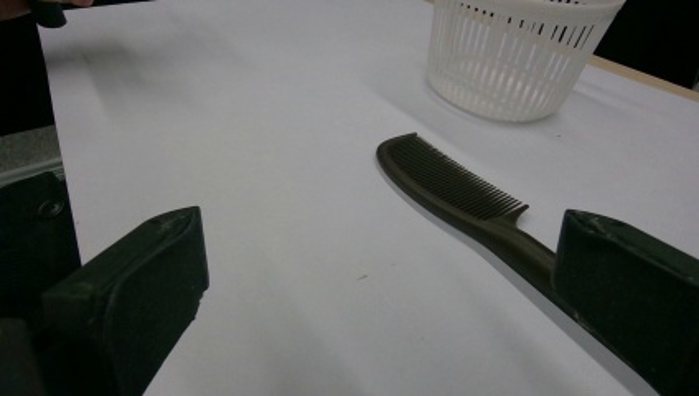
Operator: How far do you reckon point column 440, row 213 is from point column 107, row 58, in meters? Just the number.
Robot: 0.375
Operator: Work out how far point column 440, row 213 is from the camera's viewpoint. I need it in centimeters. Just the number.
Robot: 21.7
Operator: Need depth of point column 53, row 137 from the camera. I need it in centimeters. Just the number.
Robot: 29.9
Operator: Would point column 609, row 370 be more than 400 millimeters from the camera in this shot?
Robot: No
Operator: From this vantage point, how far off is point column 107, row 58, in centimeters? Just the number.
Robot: 37.0
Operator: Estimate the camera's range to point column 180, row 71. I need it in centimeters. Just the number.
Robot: 35.4
